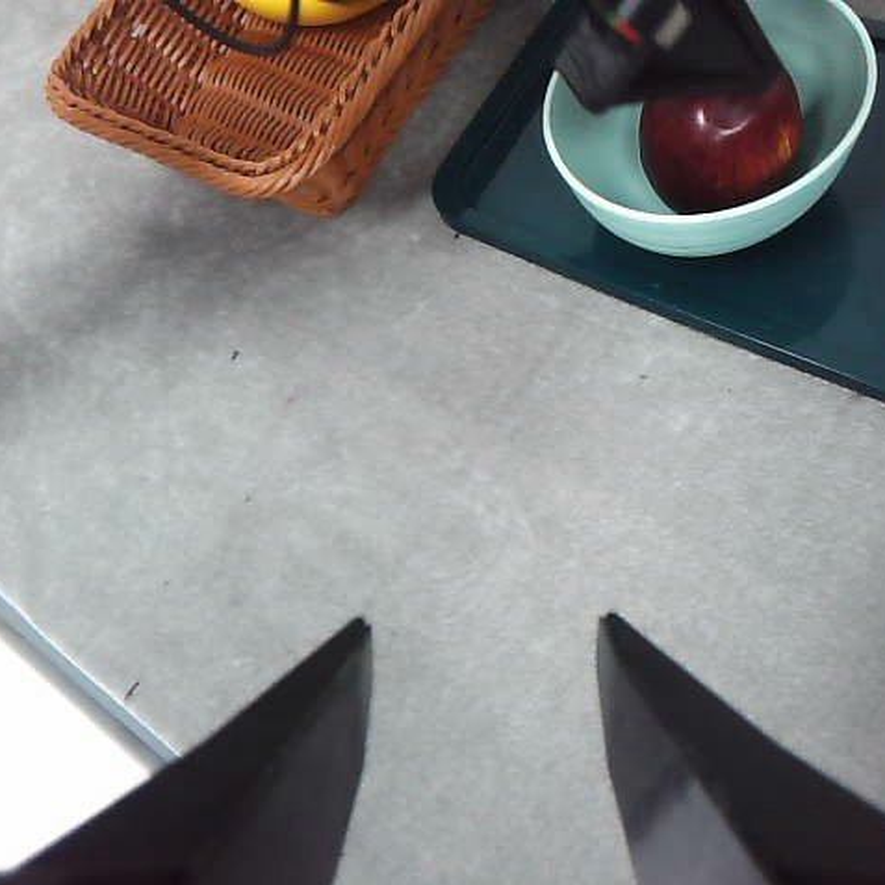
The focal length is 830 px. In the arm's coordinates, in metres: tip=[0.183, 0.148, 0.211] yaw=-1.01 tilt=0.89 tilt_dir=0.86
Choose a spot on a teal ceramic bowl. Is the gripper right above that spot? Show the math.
Teal ceramic bowl: at (819, 36)
Spot straight below the gripper: (665, 773)
Error right in the picture ≈ 0.088 m
Error up in the picture ≈ 0.255 m
Picture right, in the arm's axes = (cos(yaw), sin(yaw)) = (cos(-1.01), sin(-1.01)) = (0.532, -0.847)
Picture up, in the arm's axes = (-sin(yaw), cos(yaw)) = (0.847, 0.532)
Move = error right × picture right + error up × picture up = 0.088 × (0.532, -0.847) + 0.255 × (0.847, 0.532) = (0.263, 0.061) m
New position = tip + move = (0.183, 0.148) + (0.263, 0.061) = (0.446, 0.209) m
Length of the move = √(0.263² + 0.061²) = 0.270 m
Lined up (within 0.02 m)? 0.270 ≥ 0.02, so no
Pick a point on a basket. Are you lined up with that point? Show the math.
Basket: at (125, 69)
Spot straight below the gripper: (665, 773)
Error right in the picture ≈ -0.248 m
Error up in the picture ≈ 0.352 m
Picture right, in the arm's axes = (cos(yaw), sin(yaw)) = (cos(-1.01), sin(-1.01)) = (0.532, -0.847)
Picture up, in the arm's axes = (-sin(yaw), cos(yaw)) = (0.847, 0.532)
Move = error right × picture right + error up × picture up = -0.248 × (0.532, -0.847) + 0.352 × (0.847, 0.532) = (0.166, 0.397) m
New position = tip + move = (0.183, 0.148) + (0.166, 0.397) = (0.349, 0.545) m
Length of the move = √(0.166² + 0.397²) = 0.430 m
Lined up (within 0.02 m)? 0.430 ≥ 0.02, so no
